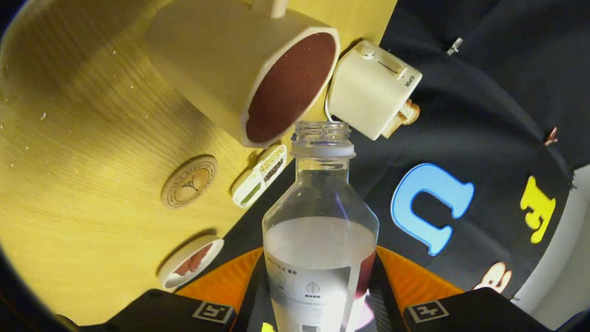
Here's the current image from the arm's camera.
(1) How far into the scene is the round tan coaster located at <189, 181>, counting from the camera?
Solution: Its depth is about 27.2 cm.
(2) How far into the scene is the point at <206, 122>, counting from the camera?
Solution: Its depth is about 25.7 cm.
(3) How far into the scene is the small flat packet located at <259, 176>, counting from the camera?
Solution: Its depth is about 44.9 cm.
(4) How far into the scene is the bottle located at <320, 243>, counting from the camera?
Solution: Its depth is about 10.0 cm.
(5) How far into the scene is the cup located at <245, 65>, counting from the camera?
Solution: Its depth is about 9.6 cm.
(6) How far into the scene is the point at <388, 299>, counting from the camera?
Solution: Its depth is about 8.3 cm.
